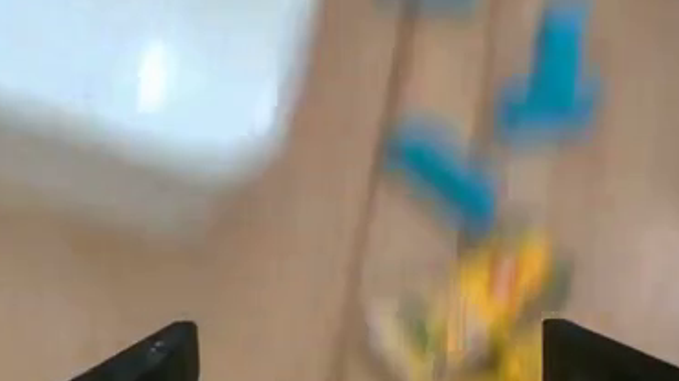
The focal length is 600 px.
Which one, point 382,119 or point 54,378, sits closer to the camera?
point 54,378

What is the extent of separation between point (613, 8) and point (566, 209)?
132mm

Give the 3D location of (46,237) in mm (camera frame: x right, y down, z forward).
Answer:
(-105, 17, 206)

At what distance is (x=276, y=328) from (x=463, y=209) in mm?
100

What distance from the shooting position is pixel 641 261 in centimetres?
28.3

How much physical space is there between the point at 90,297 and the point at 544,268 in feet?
0.604

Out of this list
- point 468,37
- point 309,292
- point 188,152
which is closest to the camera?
point 188,152

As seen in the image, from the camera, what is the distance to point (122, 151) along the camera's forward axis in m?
0.173

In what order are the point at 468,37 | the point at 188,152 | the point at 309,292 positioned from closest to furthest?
the point at 188,152 < the point at 309,292 < the point at 468,37

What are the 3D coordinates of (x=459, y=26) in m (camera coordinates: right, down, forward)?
(0.058, -0.080, 0.302)

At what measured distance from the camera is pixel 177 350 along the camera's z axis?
8.9 cm

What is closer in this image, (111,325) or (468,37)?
(111,325)

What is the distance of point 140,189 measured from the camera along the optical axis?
0.199 meters

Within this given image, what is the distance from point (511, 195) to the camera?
10.79 inches

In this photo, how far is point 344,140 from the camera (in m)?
0.258

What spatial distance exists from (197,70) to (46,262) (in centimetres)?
9.1

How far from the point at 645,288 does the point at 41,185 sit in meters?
0.261

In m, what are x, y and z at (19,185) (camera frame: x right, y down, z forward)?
(-0.113, -0.002, 0.204)

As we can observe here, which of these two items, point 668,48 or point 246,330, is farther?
point 668,48

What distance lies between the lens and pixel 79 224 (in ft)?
0.694

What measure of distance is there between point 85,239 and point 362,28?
0.513 feet

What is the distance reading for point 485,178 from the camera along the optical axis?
10.78 inches

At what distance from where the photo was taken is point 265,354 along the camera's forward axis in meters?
0.212
